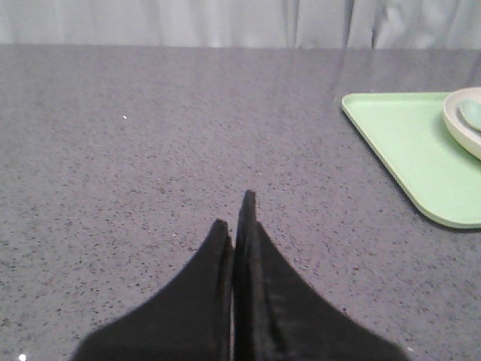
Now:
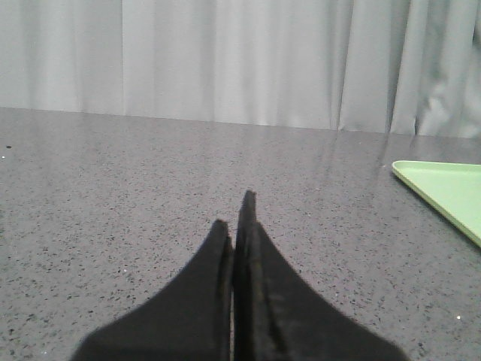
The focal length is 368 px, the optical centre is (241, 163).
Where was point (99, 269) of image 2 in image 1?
[61, 263]
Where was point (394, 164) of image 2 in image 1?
[343, 100]
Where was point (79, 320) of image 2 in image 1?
[50, 323]
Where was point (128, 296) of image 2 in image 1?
[92, 291]
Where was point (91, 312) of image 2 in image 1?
[60, 312]
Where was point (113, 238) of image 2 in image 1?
[70, 222]
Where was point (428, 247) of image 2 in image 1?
[364, 200]
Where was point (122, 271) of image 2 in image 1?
[84, 263]
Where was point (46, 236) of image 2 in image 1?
[4, 227]
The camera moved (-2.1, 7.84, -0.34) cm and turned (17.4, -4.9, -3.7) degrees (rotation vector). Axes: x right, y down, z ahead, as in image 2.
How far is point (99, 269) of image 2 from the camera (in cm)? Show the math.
Match in image 1: (61, 263)
Lens distortion: small
With the camera's turn undone = (61, 263) rotated by (-17.4, 4.9, 3.7) degrees = (67, 378)
Shift in y = 378 - 269 = 109 px
Pixels from centre = 378 - 163 = 215 px
Depth = (focal length * move down - pixels from centre * move ahead) / shift = (368 * 7.84 - 215 * (-0.34)) / 109 = (2885.12 - (-73.1)) / 109 = 2958.22 / 109 = 27.1 cm
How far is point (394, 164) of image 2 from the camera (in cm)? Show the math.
Match in image 1: (343, 100)
Lens distortion: small
With the camera's turn undone = (343, 100) rotated by (-17.4, 4.9, 3.7) degrees = (378, 220)
Shift in y = 220 - 164 = 56 px
Pixels from centre = 220 - 163 = 57 px
Depth = (focal length * move down - pixels from centre * move ahead) / shift = (368 * 7.84 - 57 * (-0.34)) / 56 = (2885.12 - (-19.38)) / 56 = 2904.5 / 56 = 51.9 cm
